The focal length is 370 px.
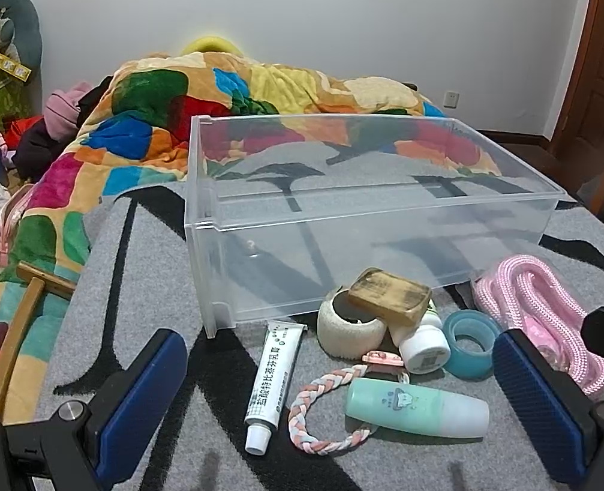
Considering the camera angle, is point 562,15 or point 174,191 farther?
point 562,15

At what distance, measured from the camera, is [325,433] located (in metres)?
0.16

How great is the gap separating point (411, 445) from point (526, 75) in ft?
8.02

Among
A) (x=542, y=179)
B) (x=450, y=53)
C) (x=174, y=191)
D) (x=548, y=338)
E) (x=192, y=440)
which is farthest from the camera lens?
(x=450, y=53)

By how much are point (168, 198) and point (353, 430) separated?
253 millimetres

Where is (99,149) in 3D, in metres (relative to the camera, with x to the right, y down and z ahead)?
(-0.367, -0.165, 0.575)

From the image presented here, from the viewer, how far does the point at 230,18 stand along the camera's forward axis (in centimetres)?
142.6

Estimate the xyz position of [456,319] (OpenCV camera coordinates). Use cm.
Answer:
(8.9, 4.4, 19.8)

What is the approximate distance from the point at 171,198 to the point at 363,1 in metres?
1.64

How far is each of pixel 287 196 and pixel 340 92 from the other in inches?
24.46

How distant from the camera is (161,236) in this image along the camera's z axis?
0.901 feet

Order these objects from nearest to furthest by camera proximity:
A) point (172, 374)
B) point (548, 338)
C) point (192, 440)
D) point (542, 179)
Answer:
point (172, 374) → point (192, 440) → point (548, 338) → point (542, 179)

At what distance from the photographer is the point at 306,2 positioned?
1.43 metres

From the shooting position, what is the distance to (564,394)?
0.208ft

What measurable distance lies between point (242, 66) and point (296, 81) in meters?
0.14

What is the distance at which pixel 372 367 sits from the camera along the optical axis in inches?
7.28

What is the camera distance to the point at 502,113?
78.74 inches

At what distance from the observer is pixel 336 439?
157mm

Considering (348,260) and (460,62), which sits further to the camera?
(460,62)

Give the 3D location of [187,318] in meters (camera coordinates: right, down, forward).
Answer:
(-0.070, 0.044, 0.214)

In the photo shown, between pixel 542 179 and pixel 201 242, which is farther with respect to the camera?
pixel 542 179

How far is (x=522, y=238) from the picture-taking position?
238mm

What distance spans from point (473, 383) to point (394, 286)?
2.88 inches
